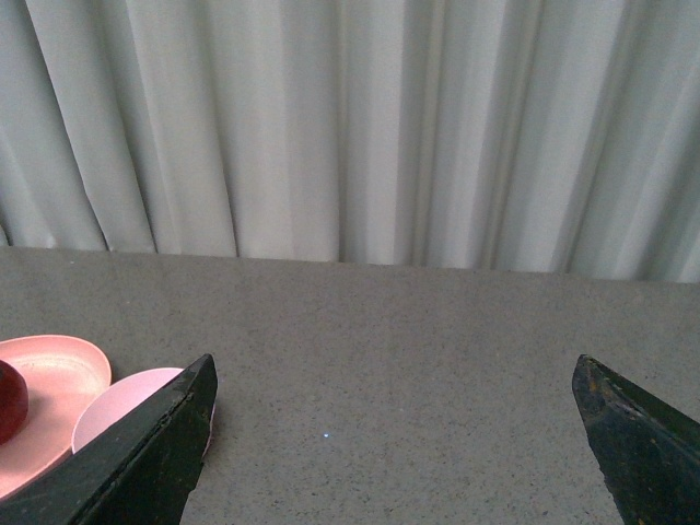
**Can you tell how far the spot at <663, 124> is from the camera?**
around 59.1 cm

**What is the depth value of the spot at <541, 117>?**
around 63.1 cm

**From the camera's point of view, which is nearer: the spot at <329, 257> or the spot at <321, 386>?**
the spot at <321, 386>

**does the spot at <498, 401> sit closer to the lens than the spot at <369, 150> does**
yes

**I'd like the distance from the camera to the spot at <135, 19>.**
around 53.9 cm

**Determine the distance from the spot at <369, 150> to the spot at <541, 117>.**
around 25.6 cm

